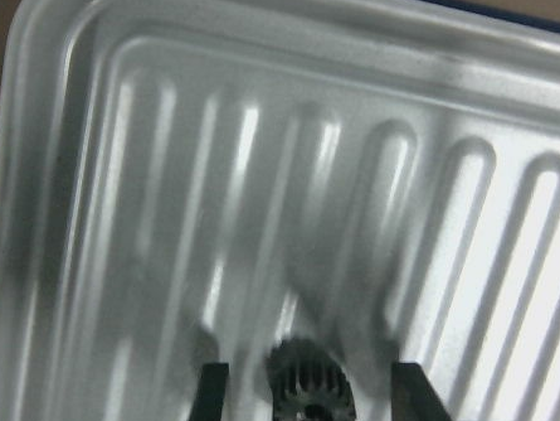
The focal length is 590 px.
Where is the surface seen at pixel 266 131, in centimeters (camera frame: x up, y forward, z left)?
(1.9, 13.9, 0.3)

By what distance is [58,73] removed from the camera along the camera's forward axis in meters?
0.13

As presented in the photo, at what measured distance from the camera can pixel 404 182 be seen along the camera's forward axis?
0.471 ft

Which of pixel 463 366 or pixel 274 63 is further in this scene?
pixel 463 366

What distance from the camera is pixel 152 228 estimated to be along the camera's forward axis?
5.68 inches

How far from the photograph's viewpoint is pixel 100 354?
153mm

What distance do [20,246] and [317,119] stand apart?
0.08 meters

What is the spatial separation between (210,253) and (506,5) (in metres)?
0.09

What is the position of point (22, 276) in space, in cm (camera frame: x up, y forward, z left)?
(-1.6, 14.5, 6.4)

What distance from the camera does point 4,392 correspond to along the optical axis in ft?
0.50

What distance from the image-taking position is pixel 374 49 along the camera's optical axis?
135 mm

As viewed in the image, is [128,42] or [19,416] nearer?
[128,42]

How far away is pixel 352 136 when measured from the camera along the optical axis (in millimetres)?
140

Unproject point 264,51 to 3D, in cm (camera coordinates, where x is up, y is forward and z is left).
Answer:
(3.7, 13.4, 0.3)

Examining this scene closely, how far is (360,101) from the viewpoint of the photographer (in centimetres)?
13.8

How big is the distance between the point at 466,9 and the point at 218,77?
0.06 m

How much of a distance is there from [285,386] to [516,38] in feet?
0.32

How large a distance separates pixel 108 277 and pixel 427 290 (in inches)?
3.18

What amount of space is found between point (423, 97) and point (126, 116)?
7.0 cm

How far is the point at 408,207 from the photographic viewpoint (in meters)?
0.14
